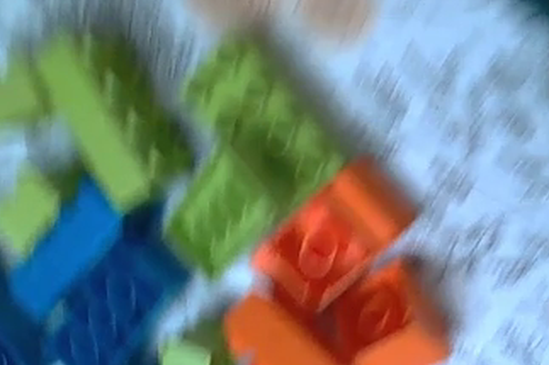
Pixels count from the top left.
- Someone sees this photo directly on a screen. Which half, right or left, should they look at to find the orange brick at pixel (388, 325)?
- Right
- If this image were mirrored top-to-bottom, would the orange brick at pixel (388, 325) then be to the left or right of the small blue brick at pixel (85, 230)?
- Right
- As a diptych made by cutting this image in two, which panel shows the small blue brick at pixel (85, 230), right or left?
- Left
